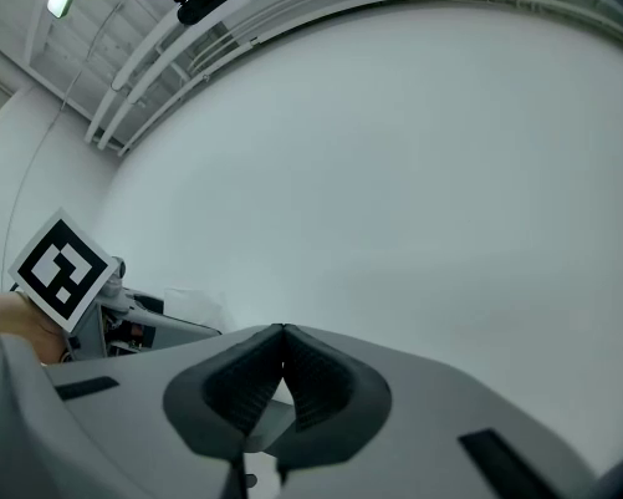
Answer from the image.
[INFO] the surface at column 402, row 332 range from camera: 0.191 m.
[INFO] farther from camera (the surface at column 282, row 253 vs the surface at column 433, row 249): The surface at column 282, row 253.
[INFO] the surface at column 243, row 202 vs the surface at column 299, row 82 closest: The surface at column 243, row 202.
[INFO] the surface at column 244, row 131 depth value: 0.430 m.
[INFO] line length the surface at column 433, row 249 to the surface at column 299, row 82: 0.566 m.
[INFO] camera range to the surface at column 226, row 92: 0.622 m.
